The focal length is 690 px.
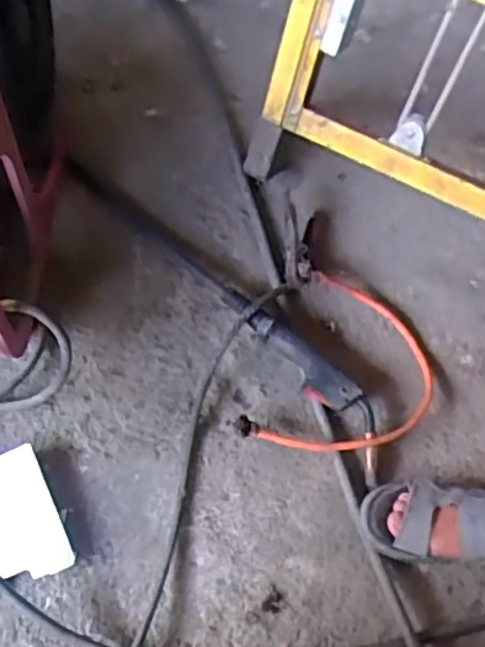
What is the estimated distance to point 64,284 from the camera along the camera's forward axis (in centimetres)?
103.5

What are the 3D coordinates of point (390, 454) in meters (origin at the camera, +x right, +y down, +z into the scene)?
(0.207, 0.185, 0.953)

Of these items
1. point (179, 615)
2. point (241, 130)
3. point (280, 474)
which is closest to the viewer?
point (179, 615)

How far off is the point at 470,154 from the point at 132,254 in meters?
0.589

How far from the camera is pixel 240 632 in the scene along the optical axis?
0.816 meters

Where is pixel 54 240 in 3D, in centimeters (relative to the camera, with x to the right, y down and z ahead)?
(-27.8, -11.6, 104.1)

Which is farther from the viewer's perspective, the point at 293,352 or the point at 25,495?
the point at 293,352

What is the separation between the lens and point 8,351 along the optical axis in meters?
0.875

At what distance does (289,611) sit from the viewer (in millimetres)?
832

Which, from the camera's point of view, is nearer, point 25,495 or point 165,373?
point 25,495

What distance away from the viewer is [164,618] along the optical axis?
2.690 ft

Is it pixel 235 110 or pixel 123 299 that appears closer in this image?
pixel 123 299

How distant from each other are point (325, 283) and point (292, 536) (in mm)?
368

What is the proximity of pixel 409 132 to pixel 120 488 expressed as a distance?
612 millimetres

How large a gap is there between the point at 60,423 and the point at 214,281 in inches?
12.13

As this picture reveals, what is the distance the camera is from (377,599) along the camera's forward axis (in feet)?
2.807

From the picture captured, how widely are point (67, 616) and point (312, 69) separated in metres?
0.773

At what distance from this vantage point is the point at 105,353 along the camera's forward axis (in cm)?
100.1

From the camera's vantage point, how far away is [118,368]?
988 millimetres

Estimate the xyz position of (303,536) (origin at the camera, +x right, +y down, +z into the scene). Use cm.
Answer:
(8.2, 28.5, 88.7)

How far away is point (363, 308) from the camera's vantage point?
104.3cm

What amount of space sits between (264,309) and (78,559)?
0.429m

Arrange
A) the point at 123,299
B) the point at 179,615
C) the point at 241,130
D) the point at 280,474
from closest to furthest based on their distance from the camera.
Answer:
the point at 179,615
the point at 280,474
the point at 123,299
the point at 241,130
